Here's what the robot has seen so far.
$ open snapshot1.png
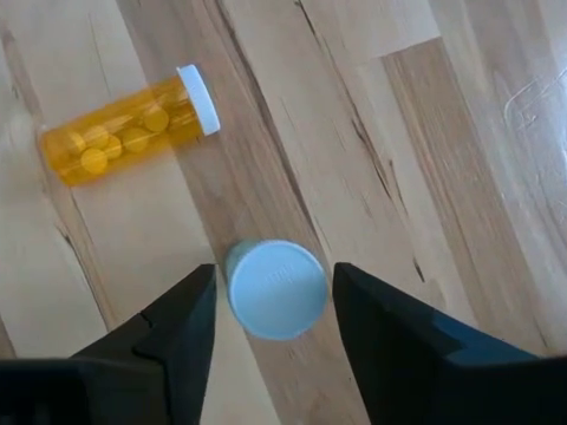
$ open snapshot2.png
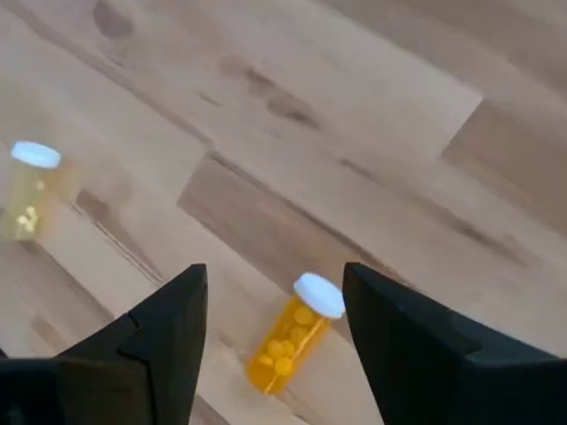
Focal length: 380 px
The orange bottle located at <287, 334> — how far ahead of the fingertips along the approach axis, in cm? Approx. 6.7cm
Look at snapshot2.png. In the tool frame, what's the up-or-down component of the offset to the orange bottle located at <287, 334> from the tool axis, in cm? Down by 7.2cm
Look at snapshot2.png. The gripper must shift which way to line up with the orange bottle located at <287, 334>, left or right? Right
